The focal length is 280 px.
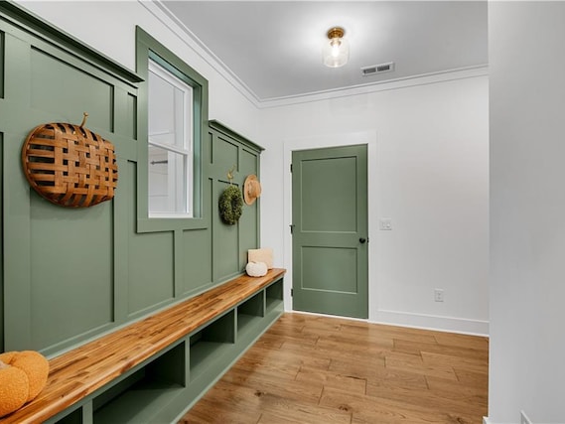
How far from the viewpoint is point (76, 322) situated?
1436mm

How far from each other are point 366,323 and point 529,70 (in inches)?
106

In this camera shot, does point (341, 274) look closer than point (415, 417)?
No

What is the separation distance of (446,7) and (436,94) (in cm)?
107

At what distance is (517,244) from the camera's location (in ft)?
4.06

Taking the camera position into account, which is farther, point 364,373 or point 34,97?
point 364,373

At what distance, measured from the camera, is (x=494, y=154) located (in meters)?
1.45

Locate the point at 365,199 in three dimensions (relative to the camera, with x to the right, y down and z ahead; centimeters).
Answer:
(95, -15, 321)

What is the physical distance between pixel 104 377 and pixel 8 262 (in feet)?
2.04

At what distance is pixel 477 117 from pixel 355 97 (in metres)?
1.25

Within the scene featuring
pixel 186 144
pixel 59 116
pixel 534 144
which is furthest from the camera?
pixel 186 144

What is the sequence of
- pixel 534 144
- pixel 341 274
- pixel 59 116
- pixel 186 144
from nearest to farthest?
pixel 534 144 → pixel 59 116 → pixel 186 144 → pixel 341 274

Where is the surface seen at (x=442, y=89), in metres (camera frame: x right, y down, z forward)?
(1.69, -1.29, 2.99)

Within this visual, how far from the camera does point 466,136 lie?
9.50 feet

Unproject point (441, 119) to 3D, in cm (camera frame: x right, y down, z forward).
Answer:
(167, -97, 298)

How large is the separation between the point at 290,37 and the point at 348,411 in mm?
2789

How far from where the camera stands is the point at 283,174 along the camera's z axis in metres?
3.56

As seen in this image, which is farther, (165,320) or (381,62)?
(381,62)

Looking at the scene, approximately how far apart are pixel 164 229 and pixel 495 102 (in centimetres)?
212

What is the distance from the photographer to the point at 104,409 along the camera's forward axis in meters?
1.52

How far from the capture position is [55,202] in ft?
4.31

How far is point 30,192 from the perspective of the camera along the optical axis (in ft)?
4.09

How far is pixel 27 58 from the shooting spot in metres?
1.24
